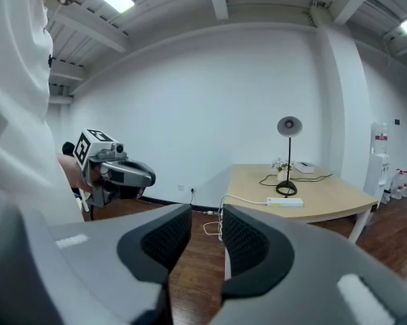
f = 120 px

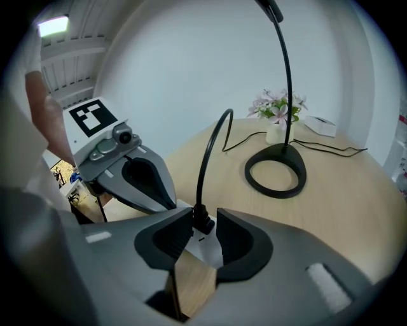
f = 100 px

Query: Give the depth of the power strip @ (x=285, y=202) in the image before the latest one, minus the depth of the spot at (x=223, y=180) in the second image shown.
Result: 0.35 meters
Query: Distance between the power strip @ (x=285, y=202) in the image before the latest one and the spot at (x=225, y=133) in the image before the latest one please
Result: about 1.05 meters
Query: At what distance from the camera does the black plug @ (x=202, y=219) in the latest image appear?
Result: about 0.11 meters
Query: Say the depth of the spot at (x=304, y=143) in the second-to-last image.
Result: about 1.16 meters
